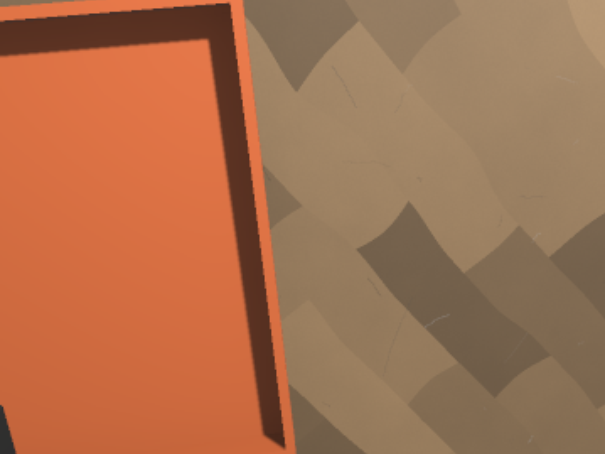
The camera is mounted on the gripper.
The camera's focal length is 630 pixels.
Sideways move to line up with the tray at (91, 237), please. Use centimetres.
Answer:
Approximately 7.7 centimetres left.
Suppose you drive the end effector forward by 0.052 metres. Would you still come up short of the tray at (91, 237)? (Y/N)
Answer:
Y
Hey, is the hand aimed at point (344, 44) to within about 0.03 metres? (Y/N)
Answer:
N
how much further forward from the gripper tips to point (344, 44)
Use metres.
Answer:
I'd say 0.136 metres.
